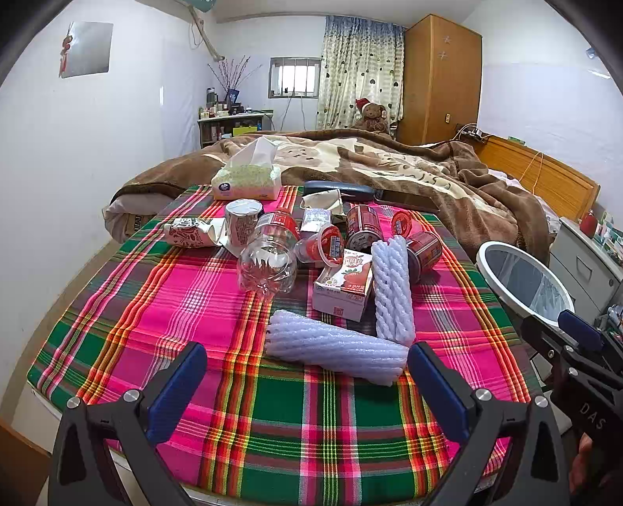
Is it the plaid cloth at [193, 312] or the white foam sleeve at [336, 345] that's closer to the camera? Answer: The white foam sleeve
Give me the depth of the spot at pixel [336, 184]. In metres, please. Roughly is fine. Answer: 0.49 m
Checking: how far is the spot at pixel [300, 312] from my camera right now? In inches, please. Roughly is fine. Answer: 9 in
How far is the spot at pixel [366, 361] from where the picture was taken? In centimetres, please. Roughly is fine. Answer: 16 cm
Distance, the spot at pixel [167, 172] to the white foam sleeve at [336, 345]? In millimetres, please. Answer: 738 mm
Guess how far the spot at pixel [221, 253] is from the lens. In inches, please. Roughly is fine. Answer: 12 in
